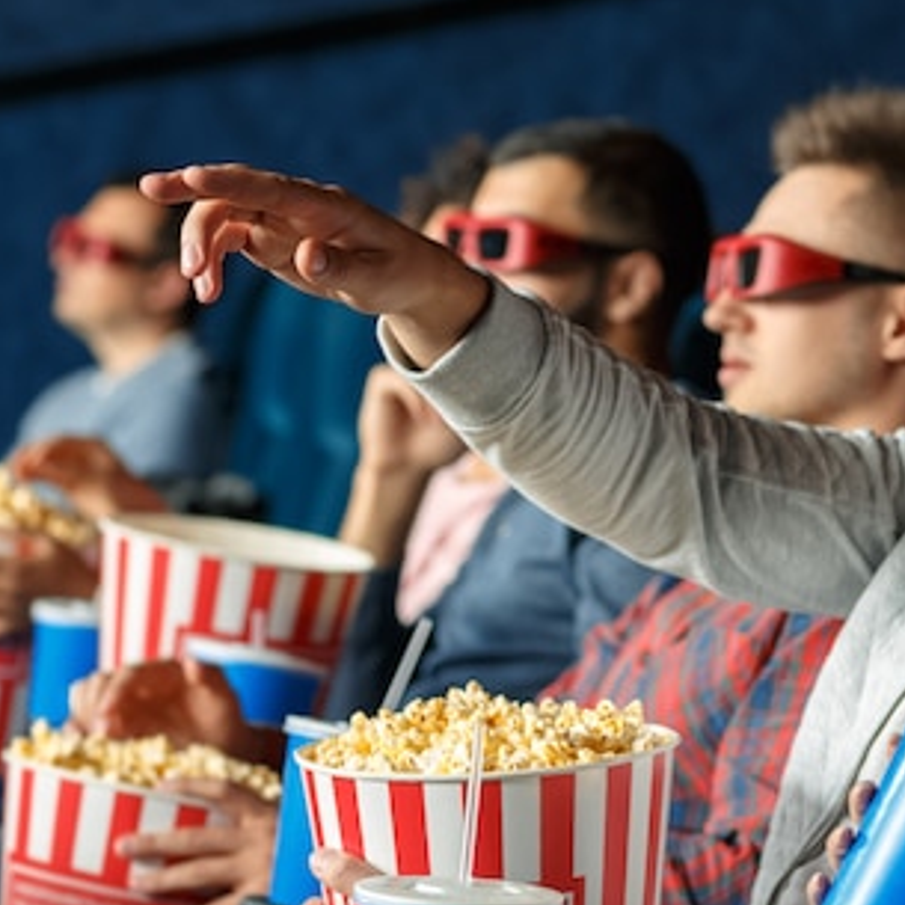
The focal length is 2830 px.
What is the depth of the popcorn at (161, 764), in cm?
211.7
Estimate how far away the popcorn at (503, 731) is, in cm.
157.7
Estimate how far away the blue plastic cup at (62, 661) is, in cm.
268.0
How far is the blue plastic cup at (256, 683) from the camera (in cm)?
241.0
